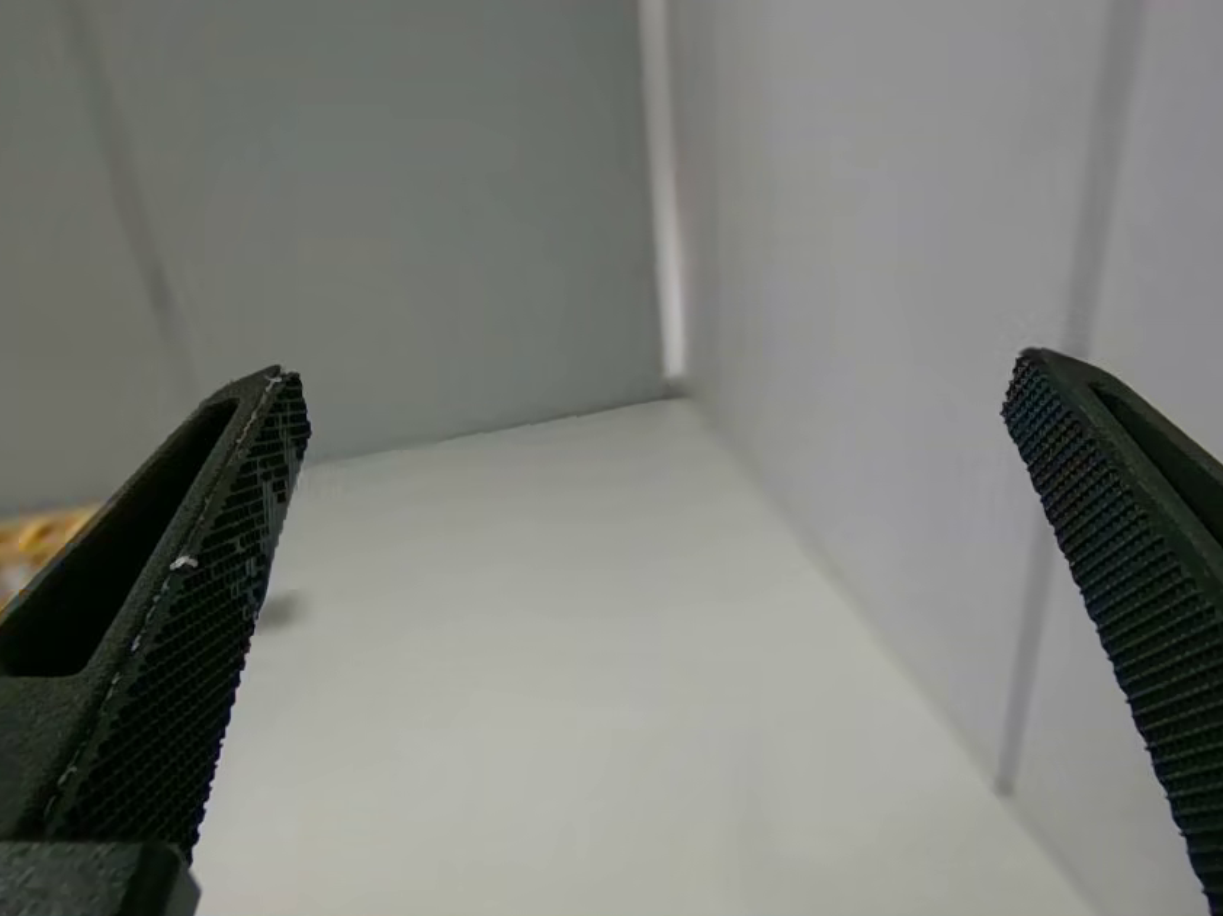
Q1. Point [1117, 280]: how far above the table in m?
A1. It's 0.25 m up.

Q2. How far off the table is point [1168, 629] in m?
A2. It's 0.30 m up.

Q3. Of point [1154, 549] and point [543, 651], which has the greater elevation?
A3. Point [1154, 549] is higher.

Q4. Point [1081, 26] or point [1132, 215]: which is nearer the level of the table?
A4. Point [1132, 215] is lower.

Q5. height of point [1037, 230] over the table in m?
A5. Its height is 0.26 m.

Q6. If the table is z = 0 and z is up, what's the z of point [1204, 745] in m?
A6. It's 0.29 m up.

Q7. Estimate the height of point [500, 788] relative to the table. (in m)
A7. Its height is 0.00 m.

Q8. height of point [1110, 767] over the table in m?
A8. It's 0.07 m up.

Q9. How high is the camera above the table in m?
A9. It's 0.36 m up.

